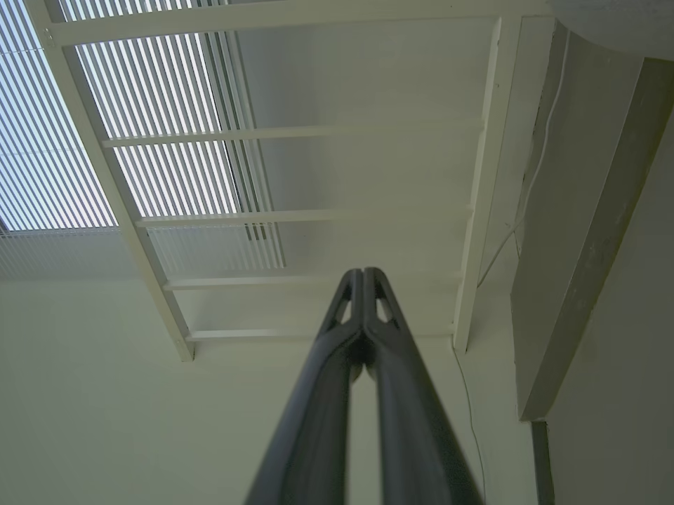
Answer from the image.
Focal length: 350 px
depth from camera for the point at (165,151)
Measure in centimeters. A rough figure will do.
approximately 86 centimeters
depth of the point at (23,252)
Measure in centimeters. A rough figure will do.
approximately 123 centimeters
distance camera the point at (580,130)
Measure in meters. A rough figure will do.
approximately 0.60 meters
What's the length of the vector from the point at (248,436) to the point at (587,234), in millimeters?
approximately 1015 millimeters
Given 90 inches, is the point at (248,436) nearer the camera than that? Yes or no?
yes
